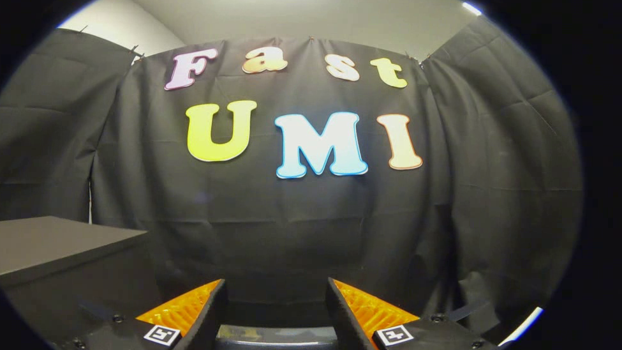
Work out which of the spot at <361, 81> and the spot at <128, 161> is closer to the camera.
Answer: The spot at <128, 161>.
Compute the depth of the spot at <305, 200> in camera coordinates. A rough figure will do. Spell it out.
Answer: Seven hundred seventy-five millimetres.
Where along the depth axis is the spot at <166, 289>, counting from the camera? A rough figure will do. Spell it out.
Answer: Six hundred two millimetres.
